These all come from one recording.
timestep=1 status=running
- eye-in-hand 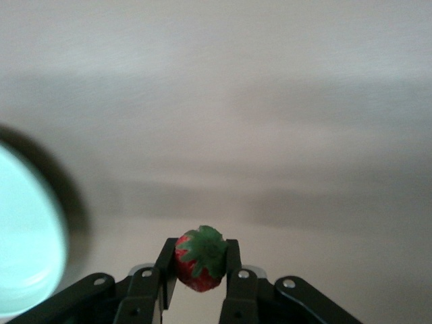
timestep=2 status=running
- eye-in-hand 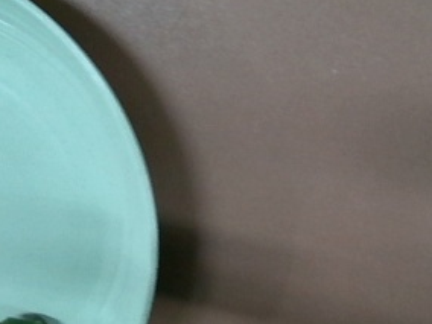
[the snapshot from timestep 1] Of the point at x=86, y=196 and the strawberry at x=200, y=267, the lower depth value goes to the strawberry at x=200, y=267.
